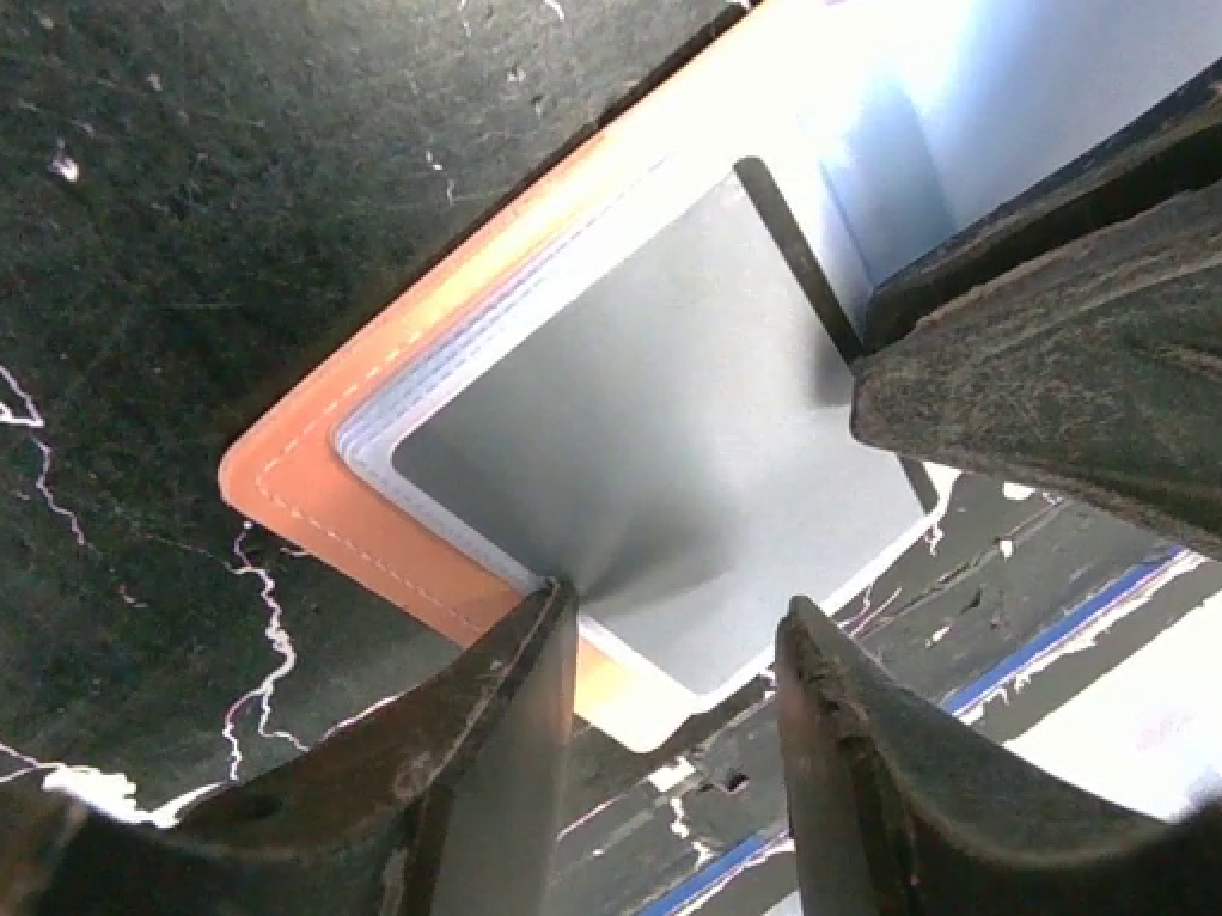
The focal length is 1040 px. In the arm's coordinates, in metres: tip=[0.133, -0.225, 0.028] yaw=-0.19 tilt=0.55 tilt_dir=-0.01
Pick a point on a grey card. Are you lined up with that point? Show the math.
Grey card: at (644, 438)
Where the gripper would land: (643, 564)
Gap right in the image: about 0.002 m
Gap up in the image: about 0.024 m
Image right, in the arm's axes = (cos(yaw), sin(yaw)) = (cos(-0.19), sin(-0.19)) = (0.982, -0.189)
Image up, in the arm's axes = (-sin(yaw), cos(yaw)) = (0.189, 0.982)
Move = gap right * image right + gap up * image up = 0.002 * (0.982, -0.189) + 0.024 * (0.189, 0.982) = (0.007, 0.023) m
Goal = tip + move = (0.133, -0.225) + (0.007, 0.023) = (0.140, -0.202) m
Distance to move = sqrt(0.007^2 + 0.023^2) = 0.024 m
Lined up (within 0.02 m)? 0.024 >= 0.02, so no
